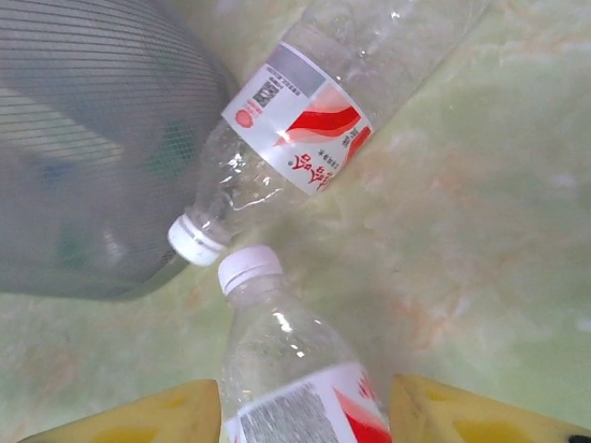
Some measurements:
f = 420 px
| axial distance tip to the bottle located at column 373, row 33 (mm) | 154 |
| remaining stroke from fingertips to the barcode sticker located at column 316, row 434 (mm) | 33 |
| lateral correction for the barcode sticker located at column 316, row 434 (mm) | 5 right |
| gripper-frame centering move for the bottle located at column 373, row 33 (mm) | 35 right / 76 up |
